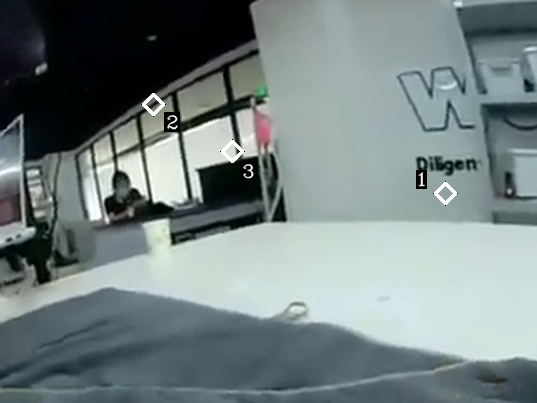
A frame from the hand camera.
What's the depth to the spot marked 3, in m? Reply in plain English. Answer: From where the picture was taken, the spot marked 3 is about 4.24 m away.
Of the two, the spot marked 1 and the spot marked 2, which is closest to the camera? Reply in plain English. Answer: When the spot marked 1 and the spot marked 2 are compared by distance to the camera, the closer is the spot marked 1.
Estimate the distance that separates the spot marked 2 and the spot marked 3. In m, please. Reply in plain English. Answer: Between the spot marked 2 and the spot marked 3, the distance is 1.70 m.
